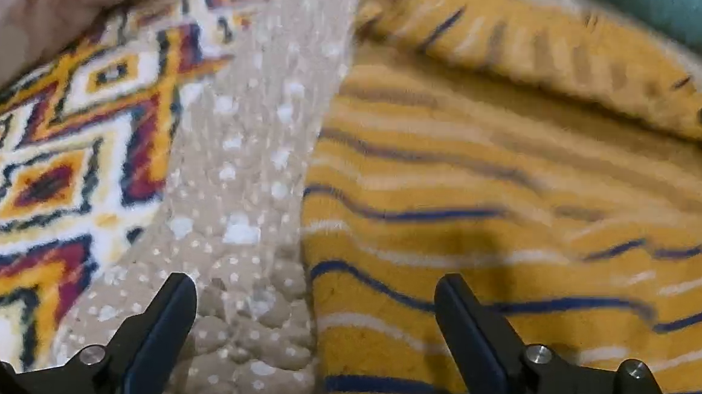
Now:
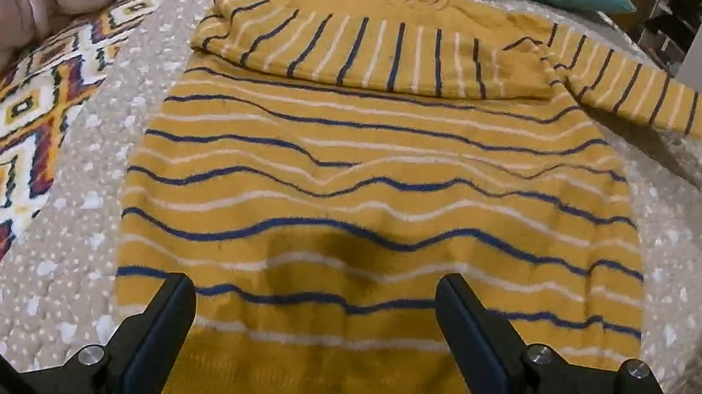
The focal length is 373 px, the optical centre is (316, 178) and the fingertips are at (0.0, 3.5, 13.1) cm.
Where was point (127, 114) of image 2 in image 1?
[279, 103]
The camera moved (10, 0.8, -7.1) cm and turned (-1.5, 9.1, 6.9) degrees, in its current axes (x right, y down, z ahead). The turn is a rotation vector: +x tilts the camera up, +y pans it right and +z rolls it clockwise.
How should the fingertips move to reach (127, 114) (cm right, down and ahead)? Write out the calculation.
Same point in image 1: (279, 103)
Lens distortion: too large to triangulate
Depth ≈ 29.2 cm
Right of the camera ≈ -16.5 cm
Down from the camera ≈ -5.6 cm
From the fingertips = (right, down, depth) - fingertips = (-16.5, -5.6, 29.2) - (0.0, 3.5, 13.1) = (-16.5, -9.1, 16.1) cm
If I closed now, would that point be between the fingertips? no
